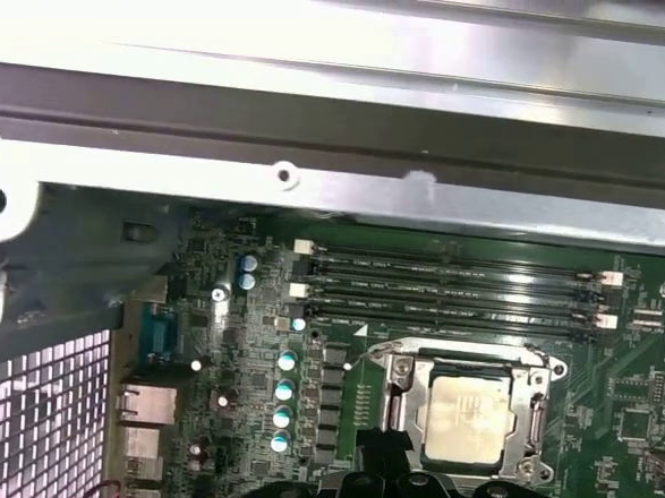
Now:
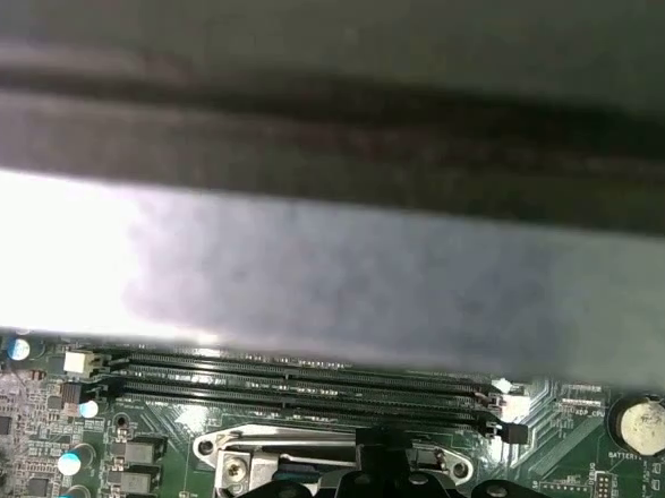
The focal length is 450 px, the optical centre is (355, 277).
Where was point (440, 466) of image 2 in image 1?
[545, 366]
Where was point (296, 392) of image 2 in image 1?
[442, 313]
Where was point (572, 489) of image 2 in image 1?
[637, 384]
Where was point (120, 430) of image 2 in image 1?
[315, 341]
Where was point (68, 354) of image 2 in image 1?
[291, 285]
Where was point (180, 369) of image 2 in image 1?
[358, 296]
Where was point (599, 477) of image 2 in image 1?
[656, 375]
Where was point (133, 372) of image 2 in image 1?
[323, 299]
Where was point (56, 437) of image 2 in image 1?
[268, 345]
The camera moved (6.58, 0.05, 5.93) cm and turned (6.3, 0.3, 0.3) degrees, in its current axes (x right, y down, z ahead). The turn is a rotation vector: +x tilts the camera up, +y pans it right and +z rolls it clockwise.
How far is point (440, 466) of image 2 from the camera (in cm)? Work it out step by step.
Same point in image 1: (545, 366)
Lens distortion: small
Without the rotation = (545, 366) rotated by (-6.3, -0.3, -0.3) degrees = (548, 417)
Parallax in x = 548 - 440 = 108 px
Pixels from centre = 548 - 355 = 193 px
Depth = (focal length * move right - pixels from centre * move ahead) / parallax = (450 * 6.58 - 193 * 5.93) / 108 = (2961 - 1144.49) / 108 = 1816.51 / 108 = 16.8 cm
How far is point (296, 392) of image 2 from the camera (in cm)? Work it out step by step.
Same point in image 1: (442, 313)
Lens distortion: small
Without the rotation = (442, 313) rotated by (-6.3, -0.3, -0.3) degrees = (441, 363)
Parallax in x = 441 - 296 = 145 px
Pixels from centre = 441 - 355 = 86 px
Depth = (focal length * move right - pixels from centre * move ahead) / parallax = (450 * 6.58 - 86 * 5.93) / 145 = (2961 - 509.98) / 145 = 2451.02 / 145 = 16.9 cm
